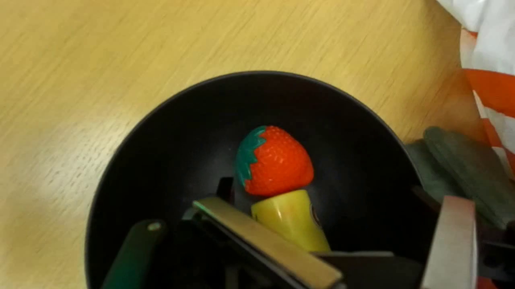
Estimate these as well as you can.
Which way the dark bowl at pixel (172, 159) moves to reach the strawberry at pixel (274, 167), left or right in the image: right.
The horizontal direction the dark bowl at pixel (172, 159) must move in the image to reach the yellow container at pixel (285, 214) is right.
Toward the dark bowl at pixel (172, 159), the yellow container at pixel (285, 214) must move in the image in this vertical direction: up.
Along the image's vertical axis, the strawberry at pixel (274, 167) is displaced from the yellow container at pixel (285, 214) in this direction: up.
